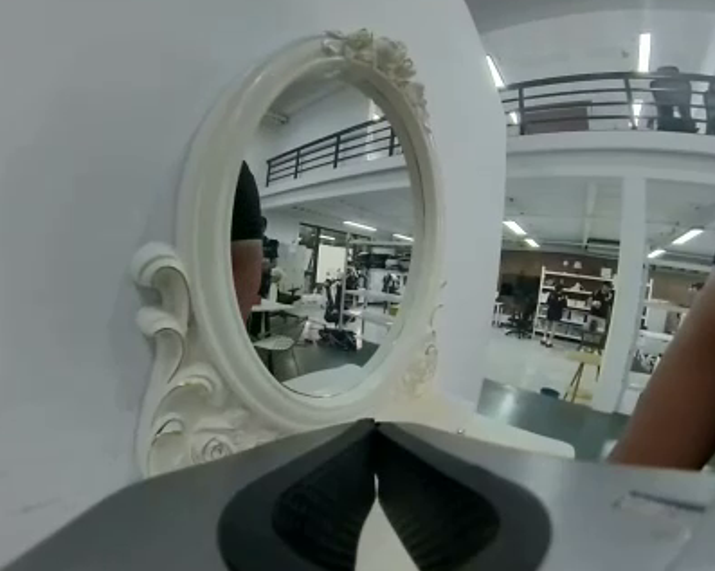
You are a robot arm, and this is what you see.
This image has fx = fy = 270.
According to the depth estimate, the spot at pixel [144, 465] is 23.0 cm from the camera.
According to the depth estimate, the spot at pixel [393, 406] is 60.2 cm from the camera.
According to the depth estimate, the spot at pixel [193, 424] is 27.4 cm from the camera.
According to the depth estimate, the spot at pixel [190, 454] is 26.3 cm from the camera.
